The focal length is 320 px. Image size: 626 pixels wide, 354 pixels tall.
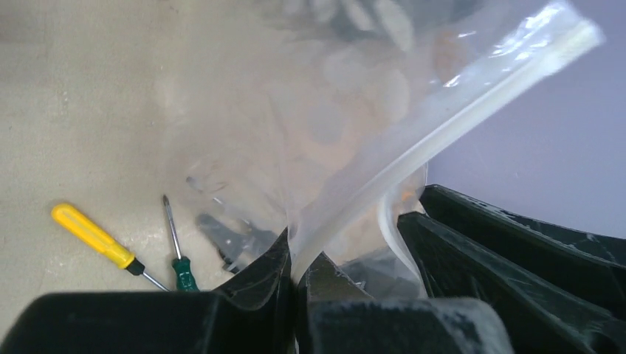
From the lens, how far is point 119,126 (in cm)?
30.7

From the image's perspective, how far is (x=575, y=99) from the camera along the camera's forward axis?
1.913 feet

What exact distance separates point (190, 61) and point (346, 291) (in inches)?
13.54

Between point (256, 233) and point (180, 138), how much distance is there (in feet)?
0.514

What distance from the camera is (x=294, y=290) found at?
84 millimetres

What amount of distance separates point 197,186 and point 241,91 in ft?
0.420

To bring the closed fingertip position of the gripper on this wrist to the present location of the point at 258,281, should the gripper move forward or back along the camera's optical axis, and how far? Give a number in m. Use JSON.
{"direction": "back", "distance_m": 0.066}

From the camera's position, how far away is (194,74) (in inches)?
13.83

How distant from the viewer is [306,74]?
0.437 metres

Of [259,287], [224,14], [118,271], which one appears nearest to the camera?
[259,287]

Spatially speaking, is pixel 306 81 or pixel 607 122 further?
pixel 607 122

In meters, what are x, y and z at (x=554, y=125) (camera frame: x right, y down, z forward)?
(0.460, -0.102, 0.610)

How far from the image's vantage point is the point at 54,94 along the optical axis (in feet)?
0.889

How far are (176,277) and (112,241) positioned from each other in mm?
86

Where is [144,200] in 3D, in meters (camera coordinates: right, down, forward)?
(-0.180, 0.024, 0.330)

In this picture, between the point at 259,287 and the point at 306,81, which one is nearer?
the point at 259,287

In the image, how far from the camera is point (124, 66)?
304 millimetres

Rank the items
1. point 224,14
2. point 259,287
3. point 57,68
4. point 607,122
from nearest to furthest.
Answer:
point 259,287 < point 57,68 < point 224,14 < point 607,122

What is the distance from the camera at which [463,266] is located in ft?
0.425

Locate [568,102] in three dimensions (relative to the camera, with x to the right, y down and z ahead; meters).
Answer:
(0.472, -0.142, 0.592)

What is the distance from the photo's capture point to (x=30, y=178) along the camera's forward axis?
26.7cm

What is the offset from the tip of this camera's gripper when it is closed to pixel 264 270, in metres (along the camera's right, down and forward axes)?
(-0.008, 0.002, -0.058)

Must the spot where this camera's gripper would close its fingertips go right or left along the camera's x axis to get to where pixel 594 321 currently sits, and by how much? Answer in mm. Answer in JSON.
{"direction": "right", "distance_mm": 104}

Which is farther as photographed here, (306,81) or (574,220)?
(574,220)

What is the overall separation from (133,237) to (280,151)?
19.8cm

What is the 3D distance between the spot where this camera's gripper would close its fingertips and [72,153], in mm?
257

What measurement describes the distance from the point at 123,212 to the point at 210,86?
16.5 cm
